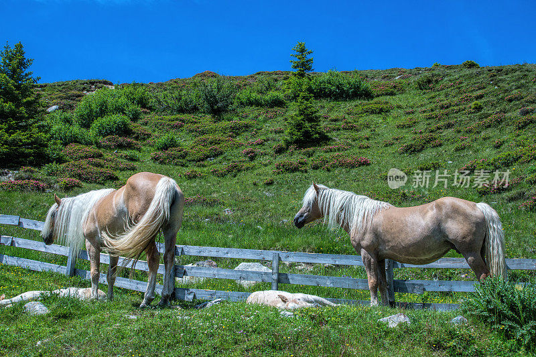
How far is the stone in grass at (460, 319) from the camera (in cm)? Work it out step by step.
Endpoints: (450, 321), (467, 321)
Real size ≈ 23.9 cm
Size in pixels = 467 - 450 = 17 px
Focal length ≈ 330 px
Distance from the camera = focal length * real size / size in pixels = 330 * 23.9 / 17 = 463.9 cm
